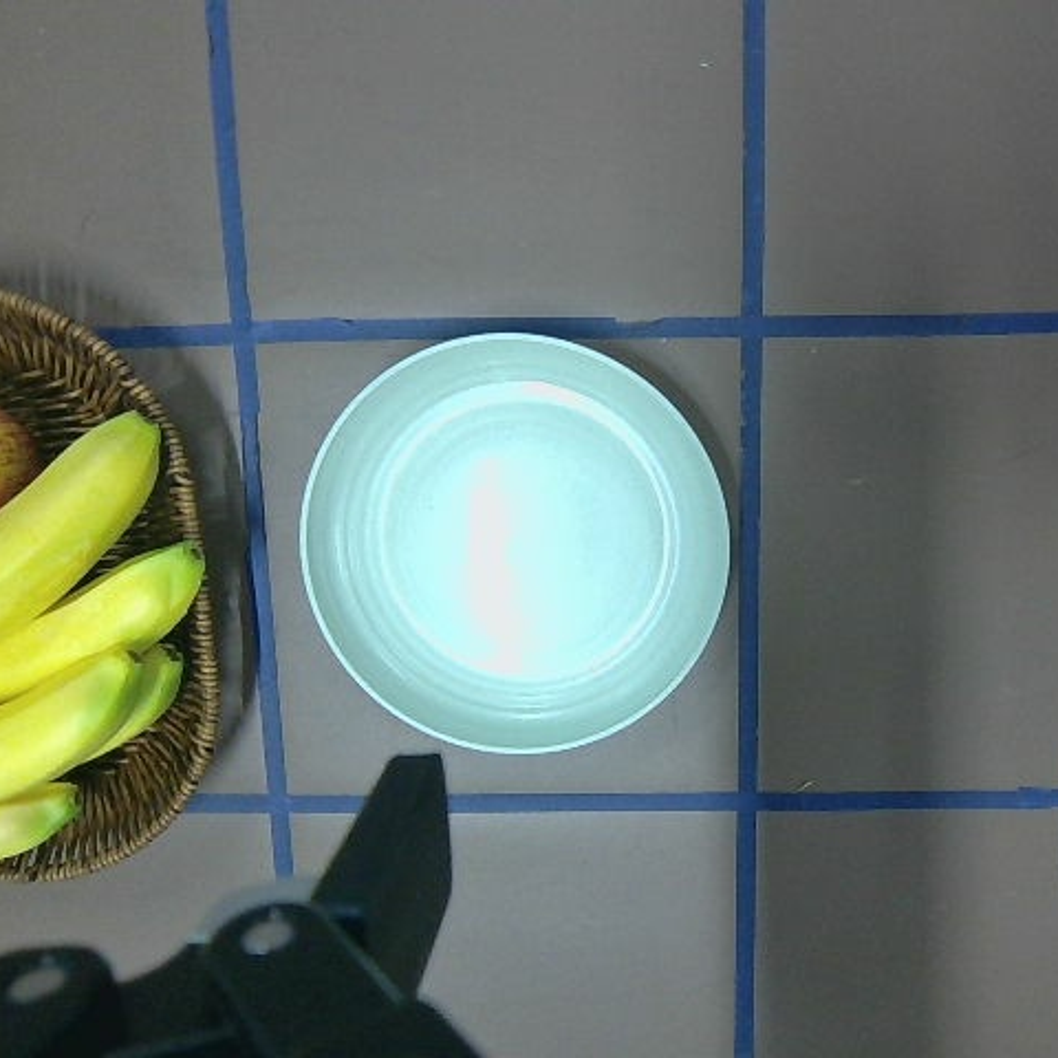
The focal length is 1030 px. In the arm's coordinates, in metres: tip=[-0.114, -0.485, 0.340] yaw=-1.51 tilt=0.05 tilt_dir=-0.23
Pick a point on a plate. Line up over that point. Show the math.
Plate: pixel (519, 538)
Spot straight below the gripper: (712, 500)
Error right in the picture ≈ -0.092 m
Error up in the picture ≈ -0.018 m
Picture right, in the arm's axes = (cos(yaw), sin(yaw)) = (cos(-1.51), sin(-1.51)) = (0.061, -0.998)
Picture up, in the arm's axes = (-sin(yaw), cos(yaw)) = (0.998, 0.061)
Move = error right * picture right + error up * picture up = -0.092 * (0.061, -0.998) + (-0.018) * (0.998, 0.061) = (-0.024, 0.091) m
New position = tip + move = (-0.114, -0.485) + (-0.024, 0.091) = (-0.138, -0.394) m
Distance to move = sqrt((-0.024)^2 + 0.091^2) = 0.094 m
Lined up before the move (within 0.02 m)? 0.094 >= 0.02, so no
